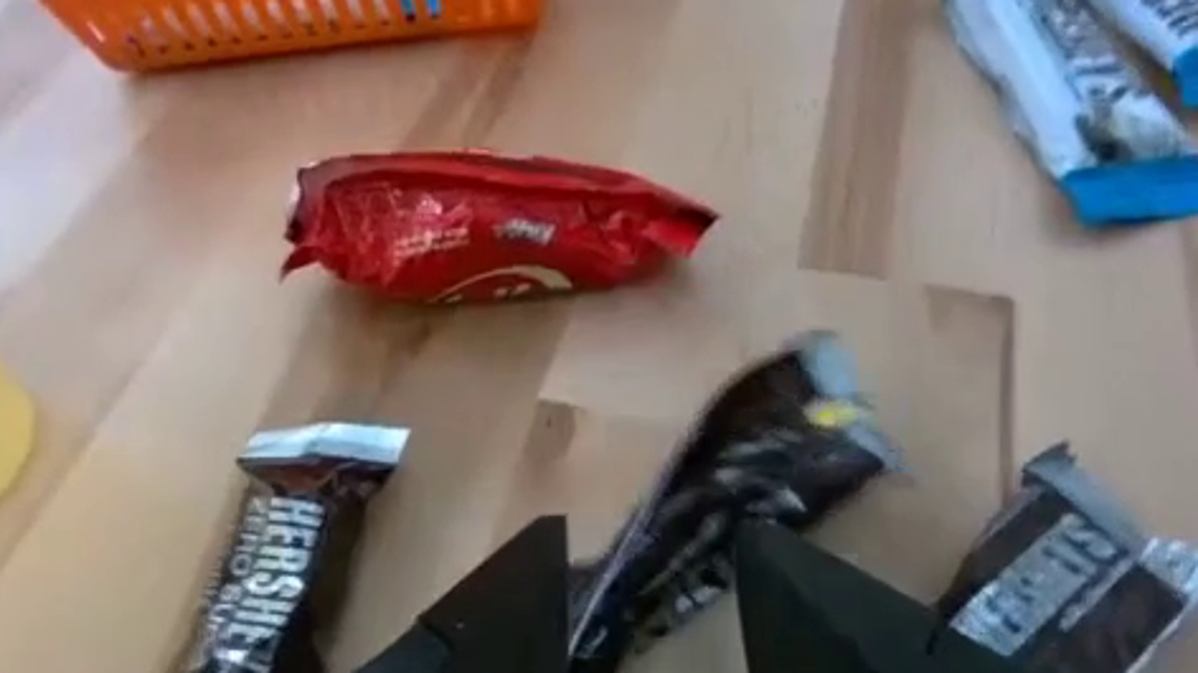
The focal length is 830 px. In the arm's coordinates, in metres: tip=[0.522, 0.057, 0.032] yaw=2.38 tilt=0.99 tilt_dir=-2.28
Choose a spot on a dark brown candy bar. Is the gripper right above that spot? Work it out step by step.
Dark brown candy bar: at (739, 488)
Where the gripper would land: (658, 620)
Gap right in the picture: about 0.014 m
Gap up in the picture: about 0.019 m
Picture right, in the arm's axes = (cos(yaw), sin(yaw)) = (cos(2.38), sin(2.38)) = (-0.724, 0.690)
Picture up, in the arm's axes = (-sin(yaw), cos(yaw)) = (-0.690, -0.724)
Move = gap right * picture right + gap up * picture up = 0.014 * (-0.724, 0.690) + 0.019 * (-0.690, -0.724) = (-0.023, -0.004) m
Target = tip + move = (0.522, 0.057) + (-0.023, -0.004) = (0.499, 0.053) m
Length of the move = sqrt((-0.023)^2 + (-0.004)^2) = 0.023 m
Lined up (within 0.02 m)? 0.023 >= 0.02, so no
